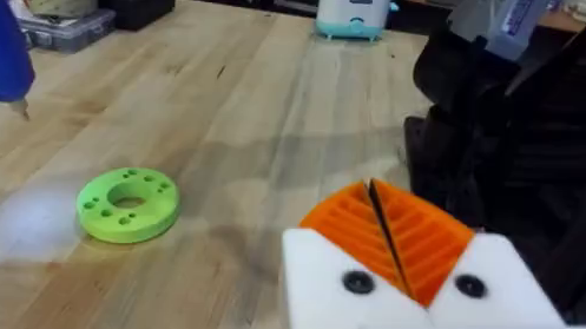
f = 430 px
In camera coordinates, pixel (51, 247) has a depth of 34.4 cm.
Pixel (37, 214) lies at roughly 37.1 cm from the camera.
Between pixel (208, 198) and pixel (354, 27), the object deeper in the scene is pixel (354, 27).
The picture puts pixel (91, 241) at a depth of 35.4 cm.
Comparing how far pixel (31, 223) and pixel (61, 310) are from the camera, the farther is pixel (31, 223).
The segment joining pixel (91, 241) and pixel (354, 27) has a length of 63.4 cm.
